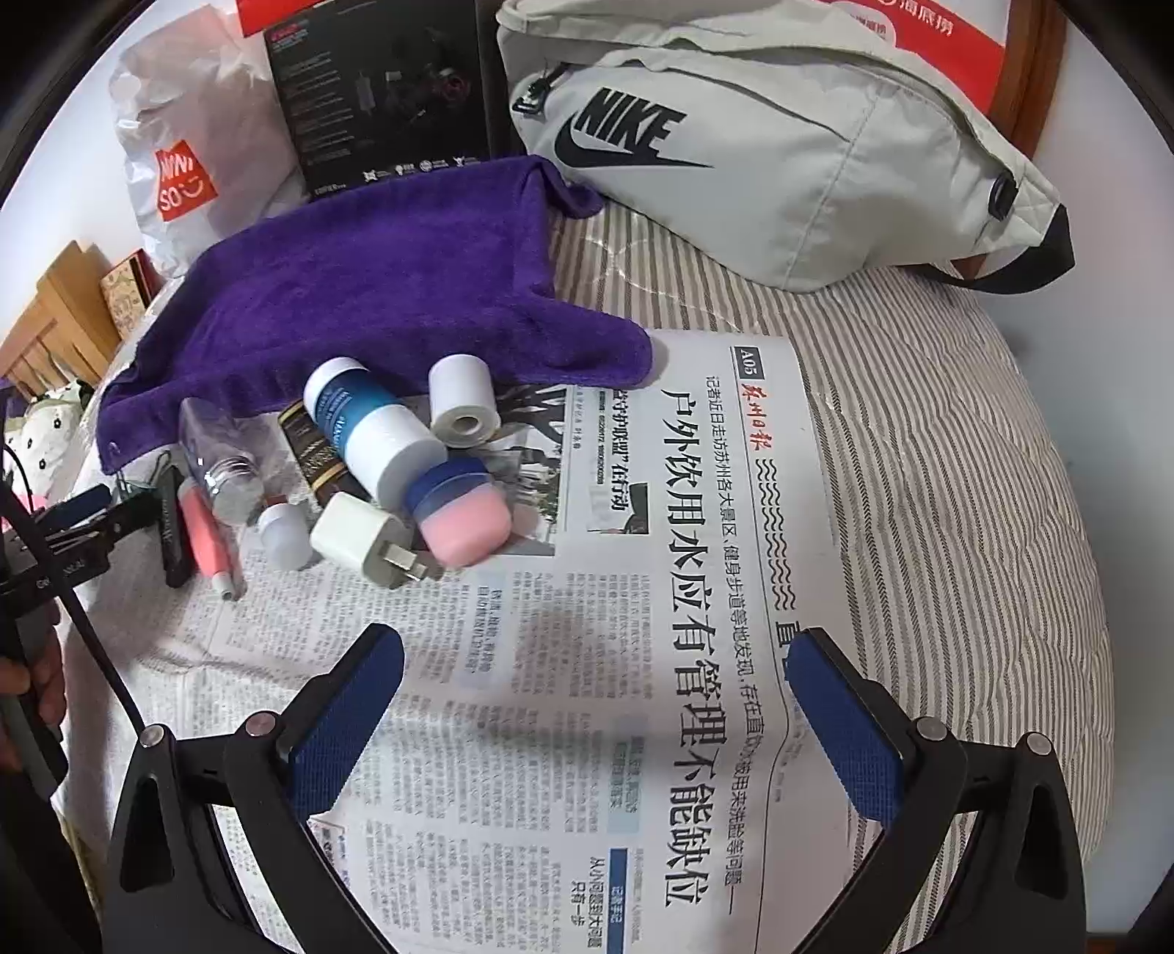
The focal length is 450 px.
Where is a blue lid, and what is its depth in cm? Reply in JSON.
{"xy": [458, 465], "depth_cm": 16.8}
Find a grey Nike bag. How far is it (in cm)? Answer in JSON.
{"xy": [800, 147], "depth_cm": 16.2}
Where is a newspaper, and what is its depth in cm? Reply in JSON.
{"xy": [593, 763], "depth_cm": 12.8}
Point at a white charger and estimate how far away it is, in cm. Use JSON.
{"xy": [356, 534], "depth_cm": 14.5}
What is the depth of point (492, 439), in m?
0.195
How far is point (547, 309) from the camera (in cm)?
17.7
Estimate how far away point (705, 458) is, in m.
0.187
